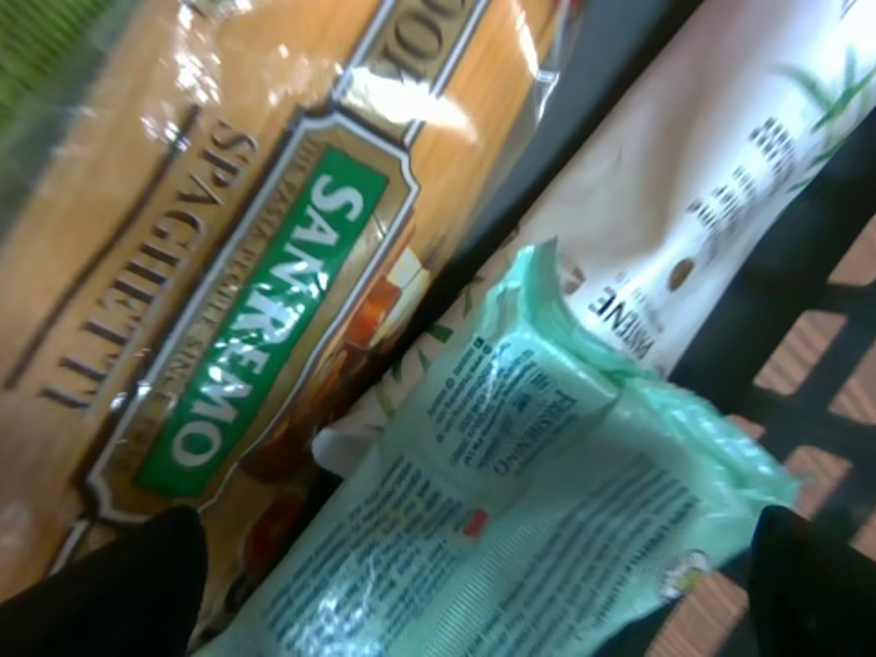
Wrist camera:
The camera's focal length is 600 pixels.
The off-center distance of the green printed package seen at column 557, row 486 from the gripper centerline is 18 mm right.
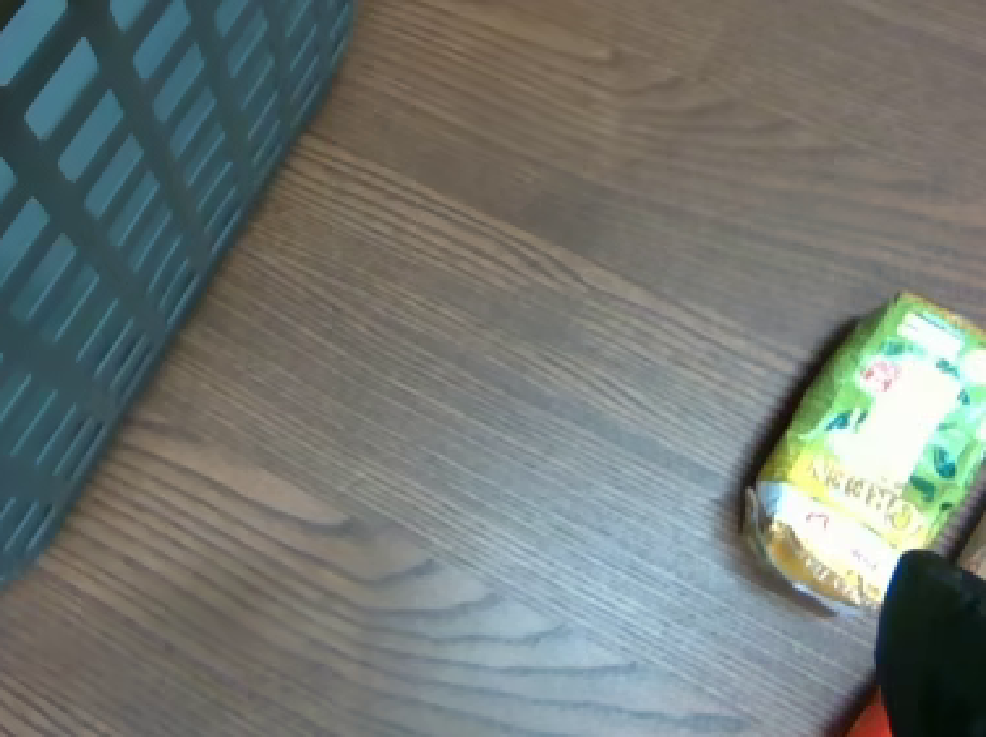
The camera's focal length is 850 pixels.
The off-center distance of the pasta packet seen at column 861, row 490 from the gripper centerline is 181 mm right.
